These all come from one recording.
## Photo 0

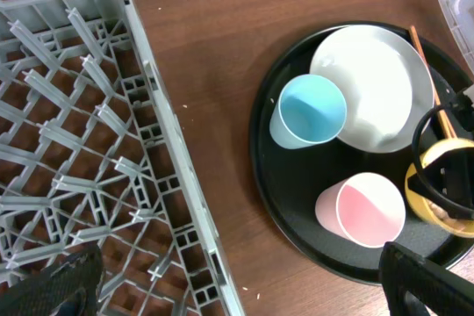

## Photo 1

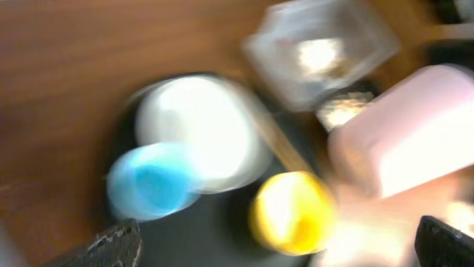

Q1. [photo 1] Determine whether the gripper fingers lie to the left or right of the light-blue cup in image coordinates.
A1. right

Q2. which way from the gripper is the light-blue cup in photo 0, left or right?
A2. right

